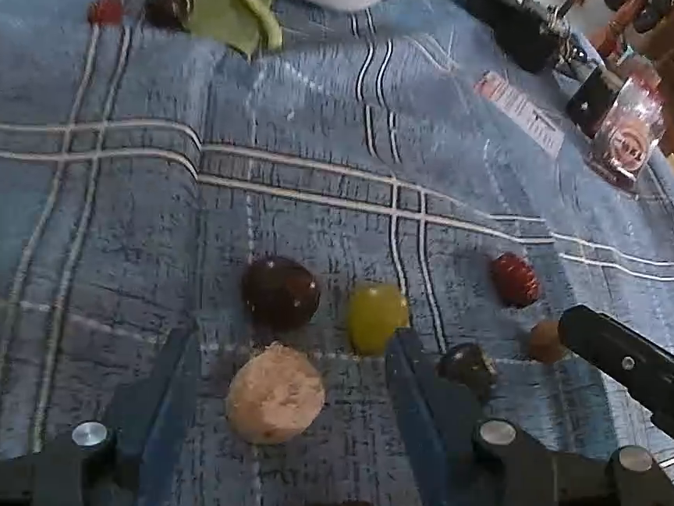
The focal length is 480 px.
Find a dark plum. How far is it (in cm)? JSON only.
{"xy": [278, 293], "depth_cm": 16.0}
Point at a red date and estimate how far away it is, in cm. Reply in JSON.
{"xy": [516, 279], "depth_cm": 21.4}
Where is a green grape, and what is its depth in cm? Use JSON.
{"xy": [377, 317], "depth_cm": 17.0}
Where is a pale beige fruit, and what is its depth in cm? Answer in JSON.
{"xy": [276, 395], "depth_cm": 14.2}
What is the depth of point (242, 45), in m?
0.256
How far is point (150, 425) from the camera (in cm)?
7.7
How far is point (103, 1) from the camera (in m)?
0.225
